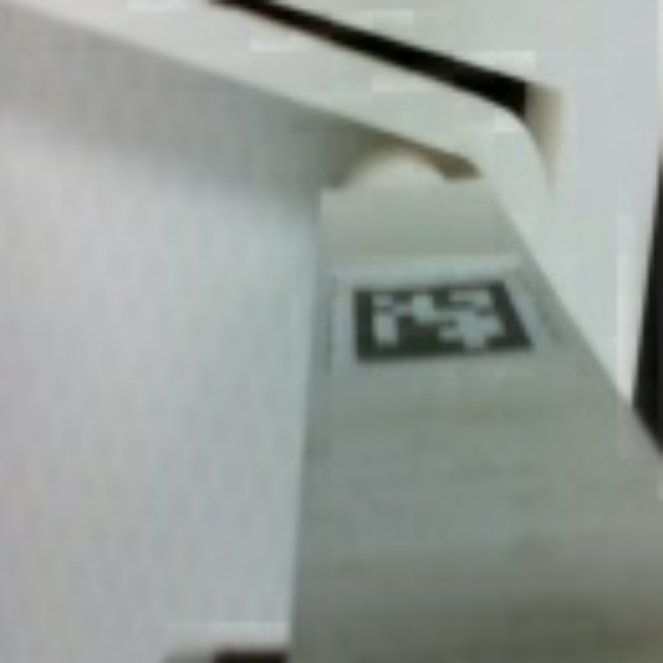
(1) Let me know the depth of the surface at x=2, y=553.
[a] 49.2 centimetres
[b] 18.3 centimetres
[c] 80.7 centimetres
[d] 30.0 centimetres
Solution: [b] 18.3 centimetres
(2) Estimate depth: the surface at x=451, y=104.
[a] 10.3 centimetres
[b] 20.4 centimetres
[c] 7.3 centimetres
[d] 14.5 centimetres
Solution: [d] 14.5 centimetres
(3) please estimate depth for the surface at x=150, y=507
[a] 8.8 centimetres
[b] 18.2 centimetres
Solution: [b] 18.2 centimetres
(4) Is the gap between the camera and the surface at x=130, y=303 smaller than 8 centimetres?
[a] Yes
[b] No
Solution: [b] No
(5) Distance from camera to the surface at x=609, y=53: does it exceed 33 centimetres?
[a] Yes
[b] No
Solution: [b] No
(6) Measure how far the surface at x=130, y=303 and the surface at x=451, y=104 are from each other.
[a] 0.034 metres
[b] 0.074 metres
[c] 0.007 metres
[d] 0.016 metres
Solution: [b] 0.074 metres
